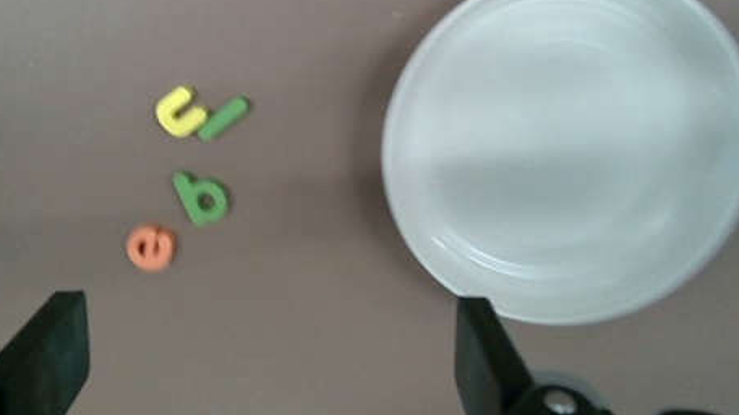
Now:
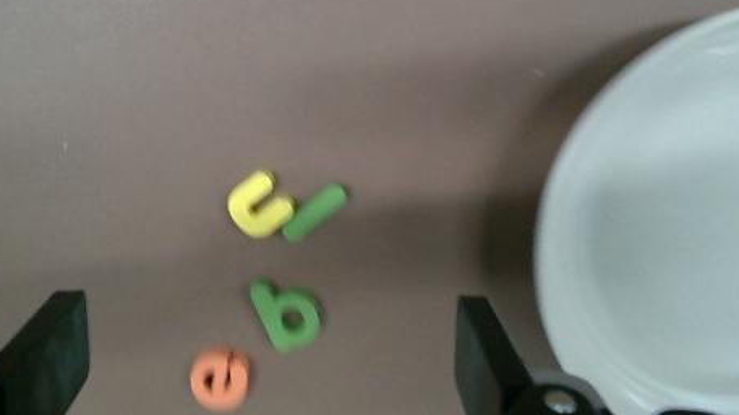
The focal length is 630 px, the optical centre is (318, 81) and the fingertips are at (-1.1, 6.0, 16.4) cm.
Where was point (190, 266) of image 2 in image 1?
[127, 159]
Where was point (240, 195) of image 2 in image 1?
[166, 104]
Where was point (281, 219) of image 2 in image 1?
[197, 123]
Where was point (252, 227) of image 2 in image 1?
[174, 129]
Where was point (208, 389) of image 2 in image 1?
[141, 254]
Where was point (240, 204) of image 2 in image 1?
[166, 111]
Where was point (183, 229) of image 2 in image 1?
[122, 130]
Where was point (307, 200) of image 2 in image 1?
[217, 109]
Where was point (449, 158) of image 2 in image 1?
[328, 79]
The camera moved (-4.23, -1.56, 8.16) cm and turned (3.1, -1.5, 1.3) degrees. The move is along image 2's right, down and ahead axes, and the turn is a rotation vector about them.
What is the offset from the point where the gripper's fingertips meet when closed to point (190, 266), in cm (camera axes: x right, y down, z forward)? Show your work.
Same point in image 1: (127, 159)
Lens distortion: small
Corrected for the turn = (127, 159) rotated by (-3.1, 1.5, -1.3) degrees = (146, 197)
Disparity in y = 197 − 266 = -69 px
Pixels from centre = 197 − 81 = 116 px
Depth = (focal length × move down − pixels from centre × move ahead) ÷ disparity = (630 × (-1.56) − 116 × 8.16) ÷ (-69) = (-982.8 − 946.56) ÷ (-69) = -1929.36 ÷ (-69) = 28.0 cm
Right of the camera = (x − centre x) × depth ÷ focal length = (190 − 318) × 28.0 ÷ 630 = -5.7 cm
Down from the camera = (y − centre y) × depth ÷ focal length = (266 − 81) × 28.0 ÷ 630 = 8.2 cm
Offset = (right, down, depth) − fingertips = (-5.7, 8.2, 28.0) − (-1.1, 6.0, 16.4) = (-4.6, 2.2, 11.6) cm
Is that point where the fingertips would close? no
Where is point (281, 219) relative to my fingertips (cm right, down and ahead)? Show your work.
Same point in image 1: (197, 123)
Lens distortion: small
Corrected for the turn = (197, 123) rotated by (-3.1, 1.5, -1.3) degrees = (215, 160)
Disparity in x = 215 − 281 = -66 px
Pixels from centre = 215 − 318 = -103 px
Depth = (focal length × move right − pixels from centre × move ahead) ÷ disparity = (630 × (-4.23) − (-103) × 8.16) ÷ (-66) = (-2664.9 − (-840.48)) ÷ (-66) = -1824.42 ÷ (-66) = 27.6 cm
Right of the camera = (x − centre x) × depth ÷ focal length = (281 − 318) × 27.6 ÷ 630 = -1.6 cm
Down from the camera = (y − centre y) × depth ÷ focal length = (219 − 81) × 27.6 ÷ 630 = 6.0 cm
Offset = (right, down, depth) − fingertips = (-1.6, 6.0, 27.6) − (-1.1, 6.0, 16.4) = (-0.5, 0.0, 11.2) cm
Is that point where the fingertips would close? no
